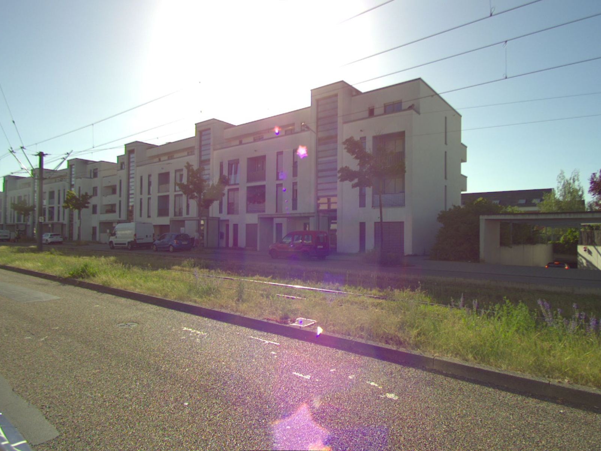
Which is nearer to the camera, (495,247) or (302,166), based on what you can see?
(495,247)

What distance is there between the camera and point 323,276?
13.3 meters

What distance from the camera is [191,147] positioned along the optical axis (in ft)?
142

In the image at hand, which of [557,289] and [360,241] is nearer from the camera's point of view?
[557,289]

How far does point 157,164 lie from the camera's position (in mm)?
45077

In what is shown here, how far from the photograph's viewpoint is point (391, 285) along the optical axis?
36.6 ft

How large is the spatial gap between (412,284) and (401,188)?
56.8ft

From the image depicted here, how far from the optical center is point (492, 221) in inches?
847

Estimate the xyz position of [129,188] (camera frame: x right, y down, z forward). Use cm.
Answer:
(-2299, -490, 4956)

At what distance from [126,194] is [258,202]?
82.1 ft

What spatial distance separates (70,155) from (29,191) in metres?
55.0

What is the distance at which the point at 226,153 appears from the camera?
37559 millimetres

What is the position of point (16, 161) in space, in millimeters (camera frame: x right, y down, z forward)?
(-20299, -4461, 25948)

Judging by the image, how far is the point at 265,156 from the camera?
1353 inches

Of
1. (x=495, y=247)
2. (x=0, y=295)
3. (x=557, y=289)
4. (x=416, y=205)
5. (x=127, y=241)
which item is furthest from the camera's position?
(x=127, y=241)

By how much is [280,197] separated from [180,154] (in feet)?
64.8

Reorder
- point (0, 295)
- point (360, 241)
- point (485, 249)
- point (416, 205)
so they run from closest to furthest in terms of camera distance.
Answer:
point (0, 295) → point (485, 249) → point (416, 205) → point (360, 241)

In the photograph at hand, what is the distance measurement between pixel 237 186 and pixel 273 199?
490 centimetres

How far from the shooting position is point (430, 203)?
28641mm

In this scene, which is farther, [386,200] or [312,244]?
[386,200]

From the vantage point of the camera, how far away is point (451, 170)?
32.9 meters

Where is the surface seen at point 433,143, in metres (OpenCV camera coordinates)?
(10.20, -6.19, 29.29)

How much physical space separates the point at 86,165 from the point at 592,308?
67.8 metres
